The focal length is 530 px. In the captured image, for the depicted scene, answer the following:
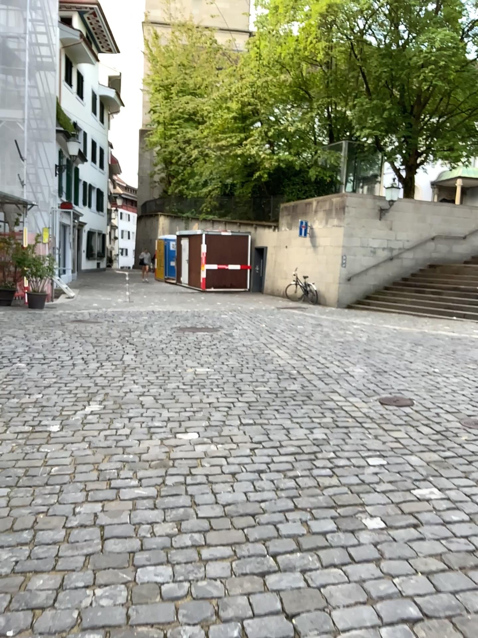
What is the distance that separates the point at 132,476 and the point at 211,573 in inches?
41.7

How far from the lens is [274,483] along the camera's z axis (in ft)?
10.0

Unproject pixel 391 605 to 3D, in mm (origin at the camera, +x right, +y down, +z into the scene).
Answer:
(570, 1090, 2018)

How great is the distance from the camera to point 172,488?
9.76 ft

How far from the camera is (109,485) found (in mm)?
2984

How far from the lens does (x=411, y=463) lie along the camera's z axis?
11.1 ft

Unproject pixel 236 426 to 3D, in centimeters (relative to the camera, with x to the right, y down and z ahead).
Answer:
(-3, 83, 407)

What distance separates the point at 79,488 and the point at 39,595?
91 cm

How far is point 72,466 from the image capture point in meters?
3.24

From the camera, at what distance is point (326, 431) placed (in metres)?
3.99

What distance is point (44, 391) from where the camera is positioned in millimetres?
4836

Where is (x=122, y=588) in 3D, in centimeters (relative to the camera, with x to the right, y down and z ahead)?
(-47, 107, 211)

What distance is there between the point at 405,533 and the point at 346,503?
37 cm

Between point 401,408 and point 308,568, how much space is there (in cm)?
262

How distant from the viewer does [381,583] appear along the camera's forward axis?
2.15 meters

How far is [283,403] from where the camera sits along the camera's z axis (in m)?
4.71
